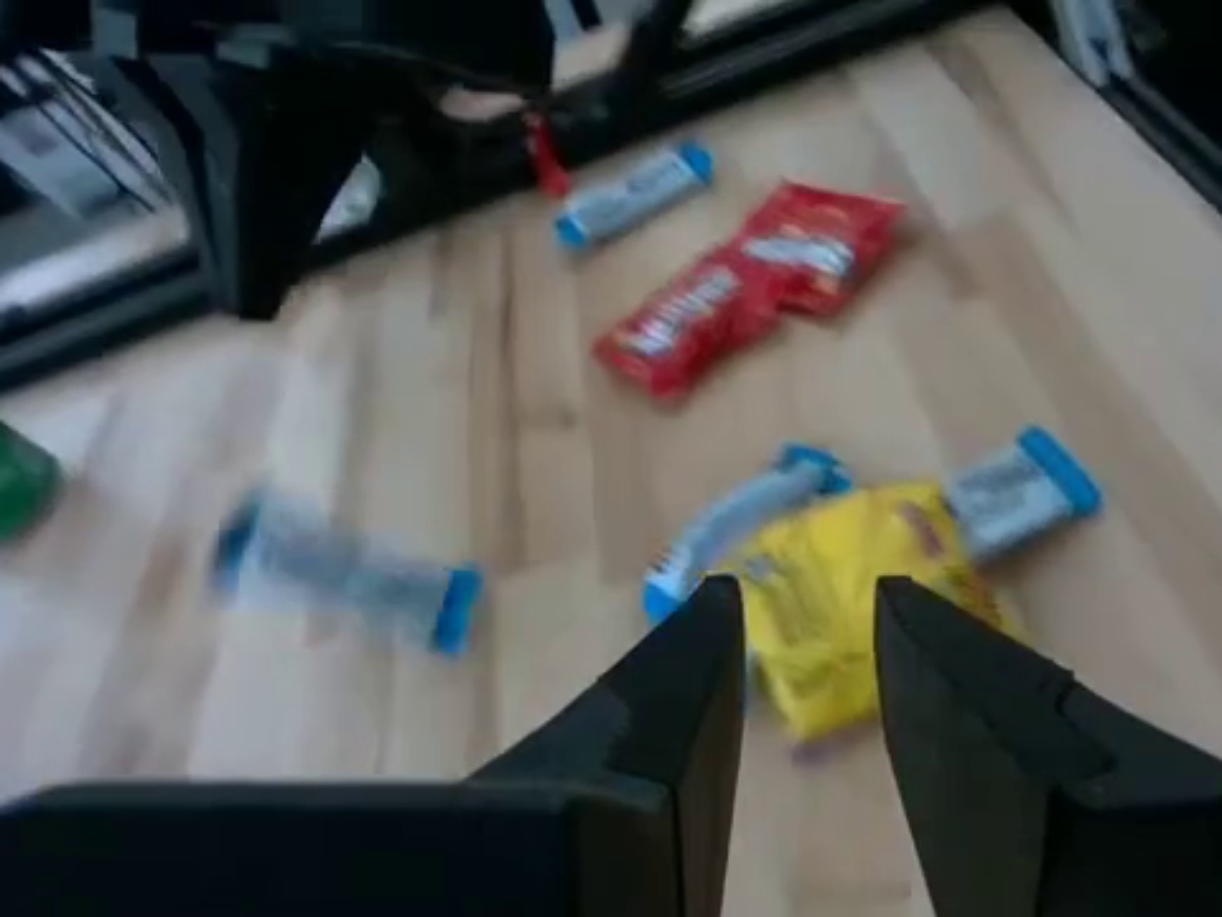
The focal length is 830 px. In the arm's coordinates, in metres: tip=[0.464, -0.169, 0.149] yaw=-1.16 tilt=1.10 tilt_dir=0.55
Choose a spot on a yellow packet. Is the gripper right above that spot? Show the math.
Yellow packet: pixel (877, 533)
Where the gripper would land: (925, 900)
Gap right in the picture ≈ 0.003 m
Gap up in the picture ≈ 0.092 m
Picture right, in the arm's axes = (cos(yaw), sin(yaw)) = (cos(-1.16), sin(-1.16)) = (0.399, -0.917)
Picture up, in the arm's axes = (-sin(yaw), cos(yaw)) = (0.917, 0.399)
Move = gap right * picture right + gap up * picture up = 0.003 * (0.399, -0.917) + 0.092 * (0.917, 0.399) = (0.086, 0.034) m
Goal = tip + move = (0.464, -0.169) + (0.086, 0.034) = (0.550, -0.135) m
Length of the move = sqrt(0.086^2 + 0.034^2) = 0.092 m
Lined up (within 0.02 m)? 0.092 >= 0.02, so no
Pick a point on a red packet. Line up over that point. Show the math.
Red packet: pixel (815, 230)
Where the gripper would land: (925, 900)
Gap right in the picture ≈ -0.006 m
Gap up in the picture ≈ 0.274 m
Picture right, in the arm's axes = (cos(yaw), sin(yaw)) = (cos(-1.16), sin(-1.16)) = (0.399, -0.917)
Picture up, in the arm's axes = (-sin(yaw), cos(yaw)) = (0.917, 0.399)
Move = gap right * picture right + gap up * picture up = -0.006 * (0.399, -0.917) + 0.274 * (0.917, 0.399) = (0.249, 0.115) m
Goal = tip + move = (0.464, -0.169) + (0.249, 0.115) = (0.713, -0.054) m
Length of the move = sqrt(0.249^2 + 0.115^2) = 0.274 m
Lined up already (within 0.02 m)? 0.274 >= 0.02, so no
